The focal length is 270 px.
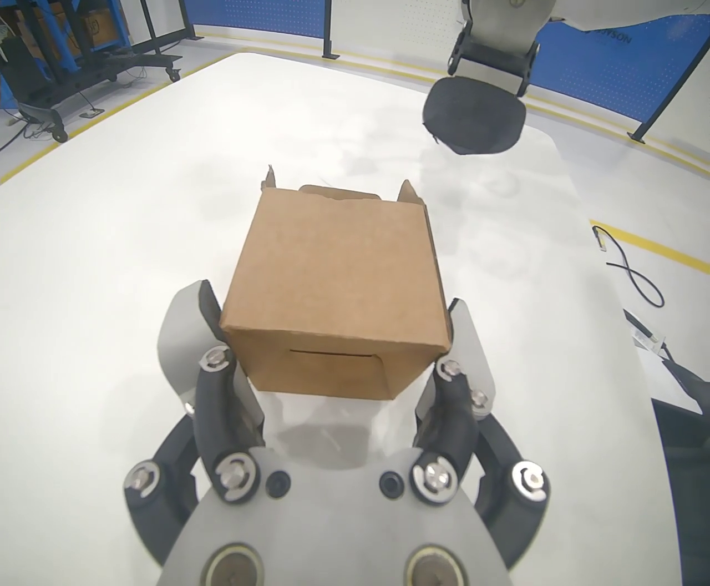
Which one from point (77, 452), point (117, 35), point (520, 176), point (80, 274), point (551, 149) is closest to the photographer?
point (77, 452)

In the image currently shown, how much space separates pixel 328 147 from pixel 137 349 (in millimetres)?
287

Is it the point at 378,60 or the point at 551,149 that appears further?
the point at 378,60

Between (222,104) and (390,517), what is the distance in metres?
0.461

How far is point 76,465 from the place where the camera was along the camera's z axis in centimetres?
12.2

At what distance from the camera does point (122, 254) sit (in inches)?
7.75

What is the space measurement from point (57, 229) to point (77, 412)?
0.532 ft

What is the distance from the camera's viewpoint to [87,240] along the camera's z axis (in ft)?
0.655

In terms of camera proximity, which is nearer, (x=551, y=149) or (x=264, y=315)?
(x=264, y=315)

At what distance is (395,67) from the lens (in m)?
2.353

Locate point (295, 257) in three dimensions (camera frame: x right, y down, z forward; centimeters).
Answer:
(-1.8, -1.6, 11.0)

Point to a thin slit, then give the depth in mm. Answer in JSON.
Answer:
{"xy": [333, 353], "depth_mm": 103}

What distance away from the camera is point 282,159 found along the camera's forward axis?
0.955 feet

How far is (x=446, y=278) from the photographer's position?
222 mm

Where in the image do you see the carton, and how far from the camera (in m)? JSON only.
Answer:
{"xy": [338, 288], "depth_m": 0.101}

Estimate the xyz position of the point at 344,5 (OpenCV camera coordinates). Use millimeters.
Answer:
(48, -2481, 2085)

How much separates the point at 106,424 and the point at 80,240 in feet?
0.506

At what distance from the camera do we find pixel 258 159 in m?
0.287

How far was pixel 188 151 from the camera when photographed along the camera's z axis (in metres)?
0.281
